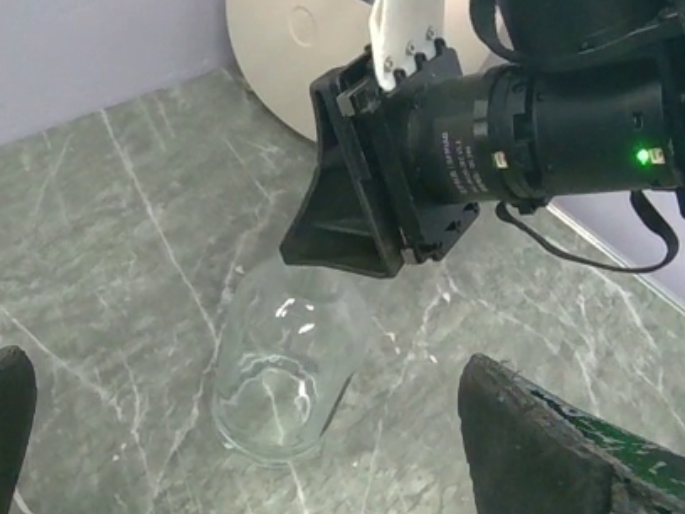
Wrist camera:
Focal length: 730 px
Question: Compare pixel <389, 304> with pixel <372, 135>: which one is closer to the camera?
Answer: pixel <372, 135>

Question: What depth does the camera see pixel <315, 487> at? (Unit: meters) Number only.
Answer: 0.535

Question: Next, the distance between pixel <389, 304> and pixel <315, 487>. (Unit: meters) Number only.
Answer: 0.196

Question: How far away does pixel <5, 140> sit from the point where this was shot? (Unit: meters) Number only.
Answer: 0.692

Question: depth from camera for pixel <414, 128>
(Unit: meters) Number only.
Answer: 0.324

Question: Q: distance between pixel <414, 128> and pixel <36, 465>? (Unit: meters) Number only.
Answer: 0.363

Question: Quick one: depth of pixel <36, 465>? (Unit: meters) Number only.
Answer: 0.493

